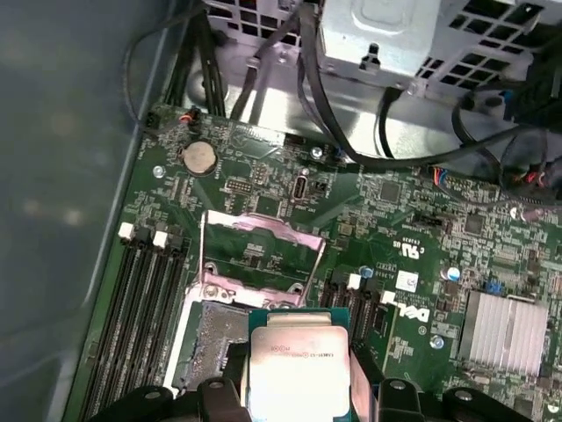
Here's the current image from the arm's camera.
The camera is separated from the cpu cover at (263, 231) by 21.8cm.
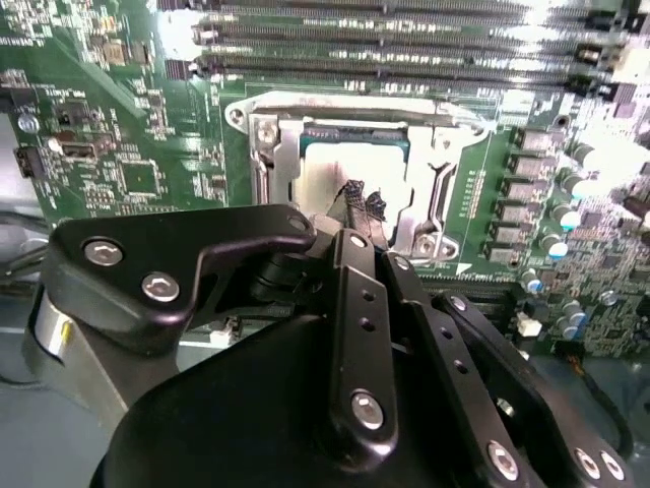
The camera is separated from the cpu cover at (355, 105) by 15.3cm.
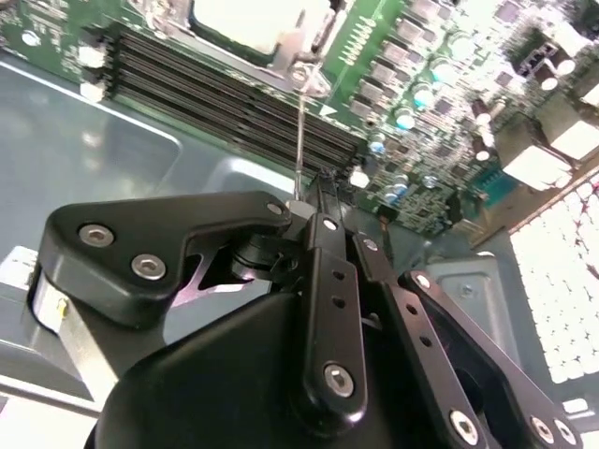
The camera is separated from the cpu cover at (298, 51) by 17.0cm.
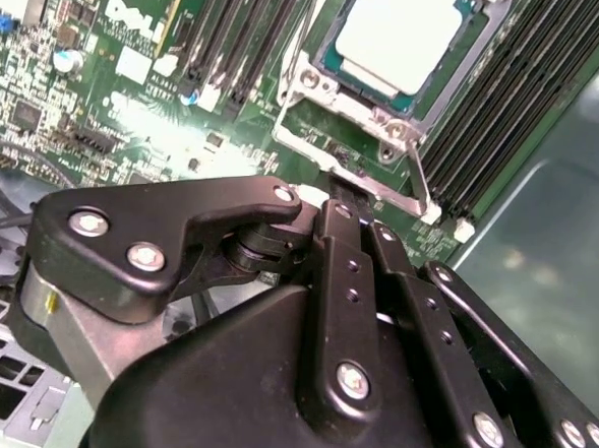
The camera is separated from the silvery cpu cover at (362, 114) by 18.3cm.
